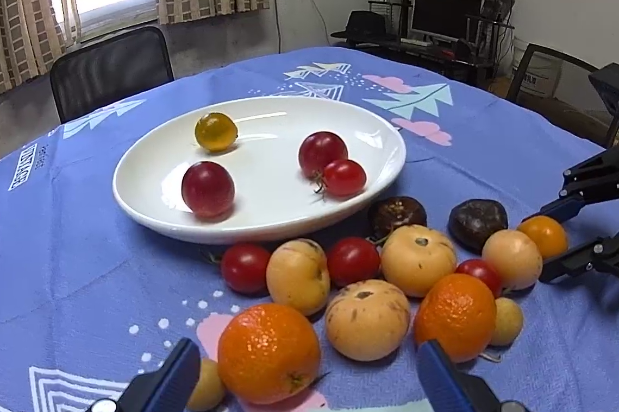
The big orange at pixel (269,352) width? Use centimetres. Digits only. 4.5
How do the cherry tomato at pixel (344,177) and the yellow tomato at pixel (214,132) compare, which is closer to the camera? cherry tomato
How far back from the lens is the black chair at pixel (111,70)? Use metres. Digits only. 0.853
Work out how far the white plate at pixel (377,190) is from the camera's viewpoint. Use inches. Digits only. 8.3
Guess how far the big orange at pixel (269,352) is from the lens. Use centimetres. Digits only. 12.7
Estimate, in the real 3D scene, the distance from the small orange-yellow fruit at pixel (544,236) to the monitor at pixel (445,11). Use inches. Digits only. 69.4
